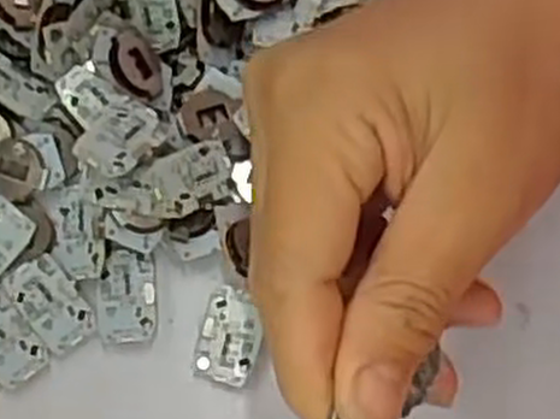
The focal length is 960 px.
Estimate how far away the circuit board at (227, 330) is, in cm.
29.4
